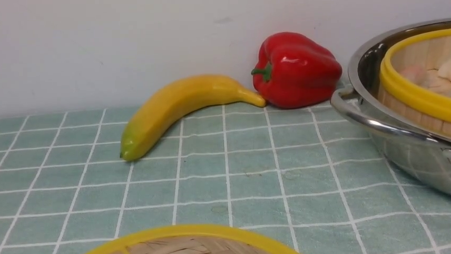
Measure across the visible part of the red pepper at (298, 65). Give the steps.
True span ≈ 7.6 cm
Edges: (278, 106), (311, 40)
Apparent span = √((311 - 278)² + (106 - 40)²) = 74 px
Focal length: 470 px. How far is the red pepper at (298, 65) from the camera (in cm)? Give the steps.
Distance from the camera = focal length · true span / apparent span = 470 · 7.6 / 74 = 48.3 cm
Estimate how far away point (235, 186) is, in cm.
42.6
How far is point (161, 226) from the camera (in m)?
0.392
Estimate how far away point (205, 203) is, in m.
0.411
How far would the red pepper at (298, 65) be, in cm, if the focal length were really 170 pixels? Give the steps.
Distance from the camera = focal length · true span / apparent span = 170 · 7.6 / 74 = 17.5 cm
